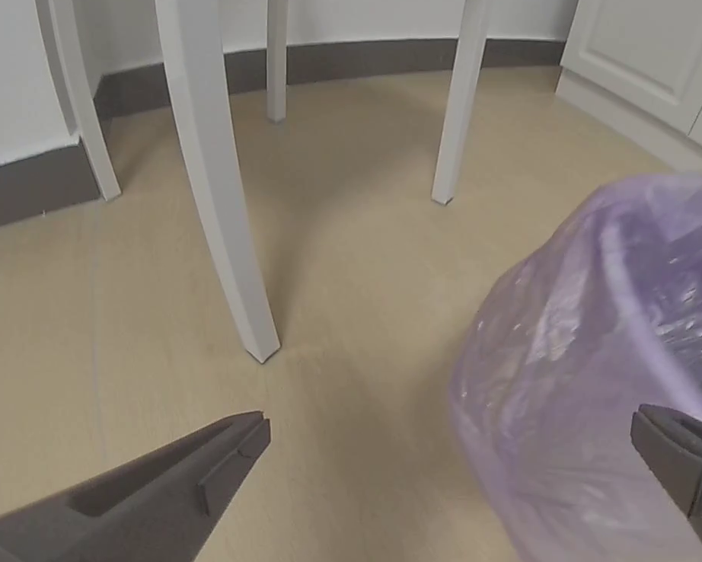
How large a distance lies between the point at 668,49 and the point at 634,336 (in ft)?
2.79

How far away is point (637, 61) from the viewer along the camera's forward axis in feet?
2.06

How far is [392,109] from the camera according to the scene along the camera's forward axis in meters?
0.77

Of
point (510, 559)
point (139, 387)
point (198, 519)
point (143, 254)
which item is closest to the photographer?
point (198, 519)

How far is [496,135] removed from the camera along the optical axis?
708 millimetres

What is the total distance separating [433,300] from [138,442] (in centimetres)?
32.4

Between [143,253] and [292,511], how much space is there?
13.66 inches

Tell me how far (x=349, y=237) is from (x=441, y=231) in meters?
0.12

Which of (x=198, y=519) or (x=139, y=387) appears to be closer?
(x=198, y=519)

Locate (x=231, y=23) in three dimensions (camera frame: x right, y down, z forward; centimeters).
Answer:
(-25.9, -49.3, 68.5)

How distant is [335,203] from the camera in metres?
0.55

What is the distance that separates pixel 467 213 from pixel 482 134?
270 mm

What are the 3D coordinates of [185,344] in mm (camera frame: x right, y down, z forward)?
(-168, 66, 398)

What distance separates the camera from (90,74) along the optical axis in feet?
1.89

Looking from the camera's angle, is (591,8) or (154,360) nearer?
(154,360)

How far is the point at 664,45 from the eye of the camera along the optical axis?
556 mm

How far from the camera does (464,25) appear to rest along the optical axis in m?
0.37

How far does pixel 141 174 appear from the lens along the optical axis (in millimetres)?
594

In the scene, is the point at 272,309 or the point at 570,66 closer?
the point at 272,309

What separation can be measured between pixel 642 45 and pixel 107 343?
1063 millimetres

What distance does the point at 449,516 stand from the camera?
11.41 inches

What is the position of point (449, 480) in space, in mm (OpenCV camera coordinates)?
(75, 168, 310)

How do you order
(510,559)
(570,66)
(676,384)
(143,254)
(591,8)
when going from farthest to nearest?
(570,66), (591,8), (143,254), (510,559), (676,384)
